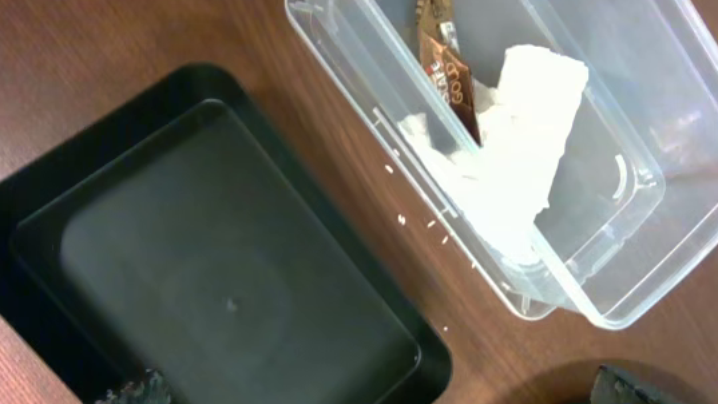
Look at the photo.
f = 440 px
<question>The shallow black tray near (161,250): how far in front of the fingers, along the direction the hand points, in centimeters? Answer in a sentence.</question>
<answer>The shallow black tray lies ahead of the gripper tips, along the gripper axis, by 19.2 cm.</answer>
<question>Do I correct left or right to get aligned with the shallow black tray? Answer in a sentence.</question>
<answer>Relative to the end effector, the shallow black tray falls on the left.</answer>
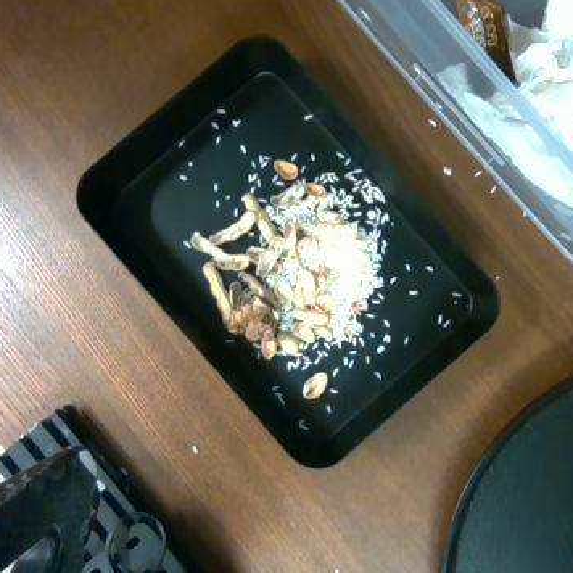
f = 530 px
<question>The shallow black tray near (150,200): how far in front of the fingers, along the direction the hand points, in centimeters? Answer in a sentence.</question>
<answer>The shallow black tray near (150,200) lies ahead of the gripper tips, along the gripper axis, by 32.3 cm.</answer>
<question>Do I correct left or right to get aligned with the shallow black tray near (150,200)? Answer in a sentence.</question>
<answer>Relative to the end effector, the shallow black tray near (150,200) falls on the left.</answer>
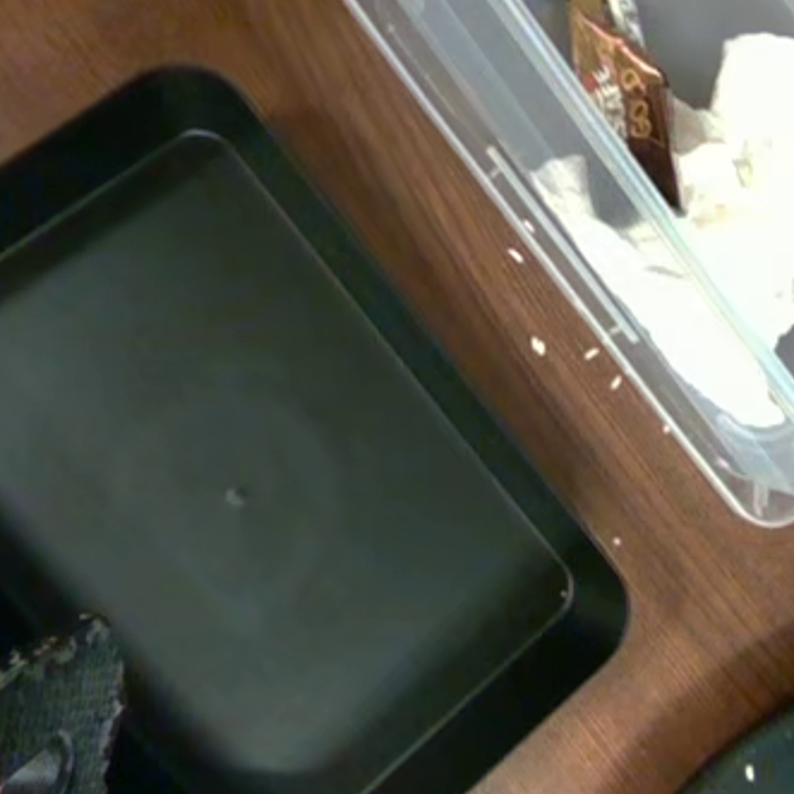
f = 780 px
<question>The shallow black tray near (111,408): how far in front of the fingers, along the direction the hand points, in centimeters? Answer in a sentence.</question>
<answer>The shallow black tray lies ahead of the gripper tips, along the gripper axis, by 19.1 cm.</answer>
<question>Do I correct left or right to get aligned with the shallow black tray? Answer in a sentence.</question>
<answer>Relative to the end effector, the shallow black tray falls on the left.</answer>
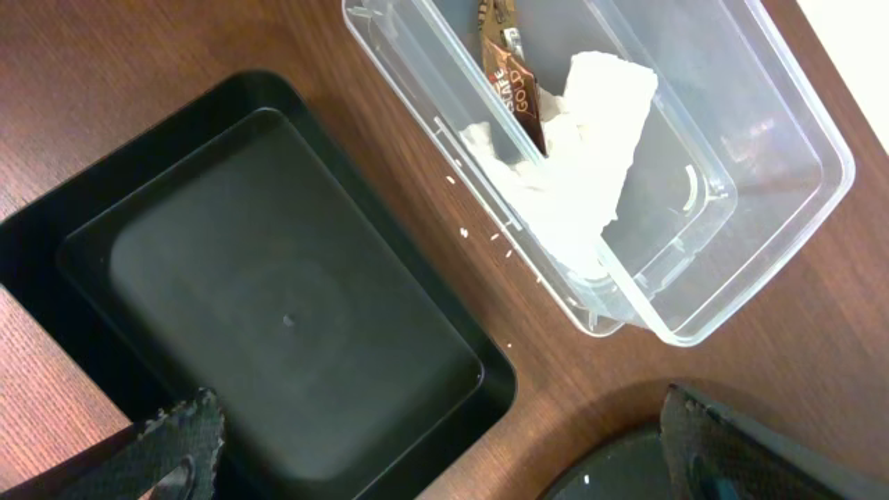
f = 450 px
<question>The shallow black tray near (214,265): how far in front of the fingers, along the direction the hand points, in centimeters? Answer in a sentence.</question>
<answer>The shallow black tray lies ahead of the gripper tips, along the gripper axis, by 19.2 cm.</answer>
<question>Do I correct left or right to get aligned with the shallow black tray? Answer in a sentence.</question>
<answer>Relative to the end effector, the shallow black tray falls on the left.</answer>
